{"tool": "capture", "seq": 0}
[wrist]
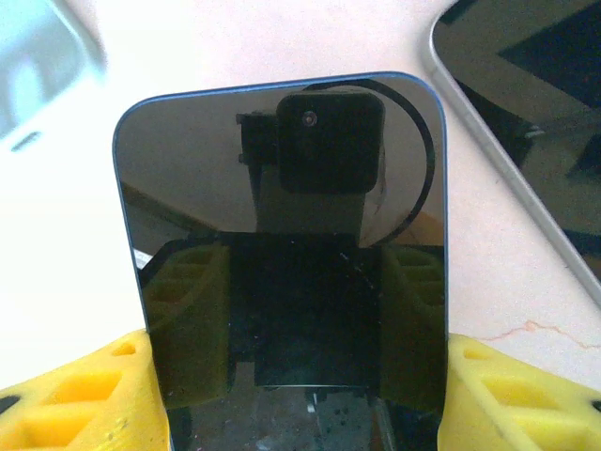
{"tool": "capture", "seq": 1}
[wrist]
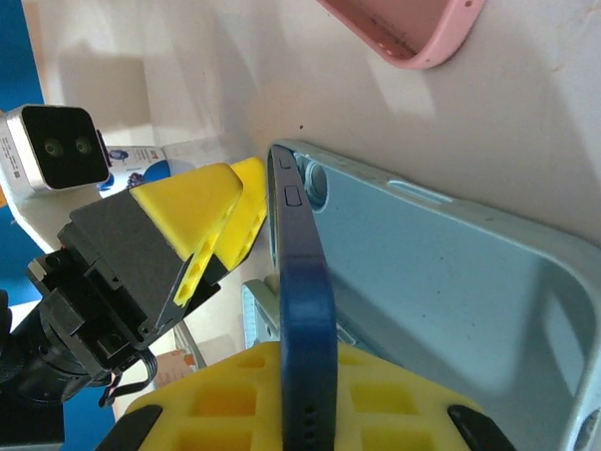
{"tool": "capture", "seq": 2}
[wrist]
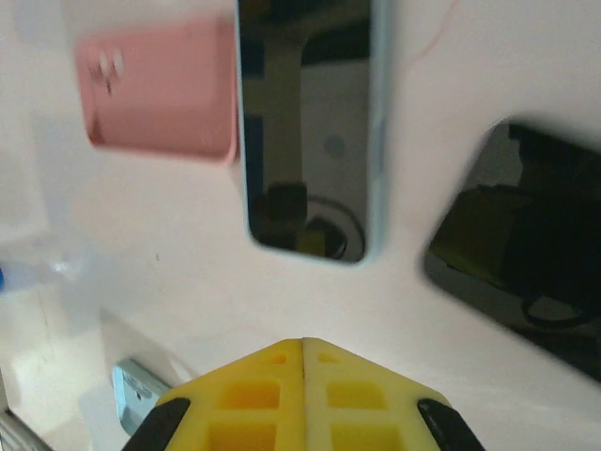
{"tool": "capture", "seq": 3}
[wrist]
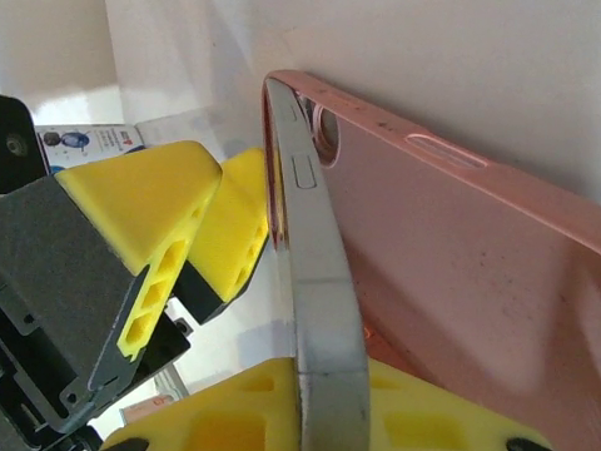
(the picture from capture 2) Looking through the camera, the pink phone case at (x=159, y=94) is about 23.2 centimetres away.
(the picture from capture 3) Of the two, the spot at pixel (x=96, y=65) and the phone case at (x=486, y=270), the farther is the spot at pixel (x=96, y=65).
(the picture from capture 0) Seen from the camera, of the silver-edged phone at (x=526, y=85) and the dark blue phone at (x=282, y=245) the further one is the silver-edged phone.
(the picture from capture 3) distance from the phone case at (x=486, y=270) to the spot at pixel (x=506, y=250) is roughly 0.9 centimetres
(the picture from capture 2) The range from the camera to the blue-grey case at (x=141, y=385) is 29.8 centimetres.
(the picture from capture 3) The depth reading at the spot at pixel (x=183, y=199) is 13.9 centimetres.
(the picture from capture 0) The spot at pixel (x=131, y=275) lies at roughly 12.9 centimetres from the camera.
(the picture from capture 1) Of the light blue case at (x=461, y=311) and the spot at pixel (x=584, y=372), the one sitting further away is the light blue case at (x=461, y=311).
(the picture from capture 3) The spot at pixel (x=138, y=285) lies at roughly 13.1 centimetres from the camera.
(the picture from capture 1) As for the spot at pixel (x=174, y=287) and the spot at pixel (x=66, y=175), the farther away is the spot at pixel (x=66, y=175).
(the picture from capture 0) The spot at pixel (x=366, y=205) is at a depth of 7.8 centimetres.
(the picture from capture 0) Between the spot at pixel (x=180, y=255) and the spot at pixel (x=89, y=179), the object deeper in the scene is the spot at pixel (x=89, y=179).
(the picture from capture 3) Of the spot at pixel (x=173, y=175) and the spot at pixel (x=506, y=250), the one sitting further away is the spot at pixel (x=173, y=175).
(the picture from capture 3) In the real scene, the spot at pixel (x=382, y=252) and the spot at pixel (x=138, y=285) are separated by 6.7 centimetres, point to point.
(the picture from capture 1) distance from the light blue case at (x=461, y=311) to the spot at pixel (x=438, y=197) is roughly 3.4 centimetres
